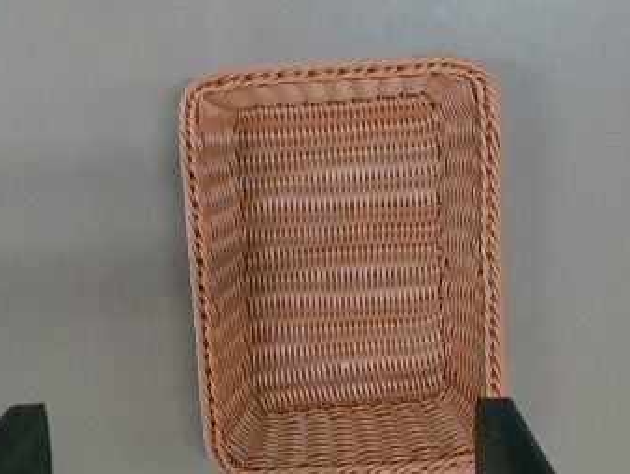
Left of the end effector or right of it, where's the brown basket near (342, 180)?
right

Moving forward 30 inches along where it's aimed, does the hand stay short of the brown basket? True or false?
false

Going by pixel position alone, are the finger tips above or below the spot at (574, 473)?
above

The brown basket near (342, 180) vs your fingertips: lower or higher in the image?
higher

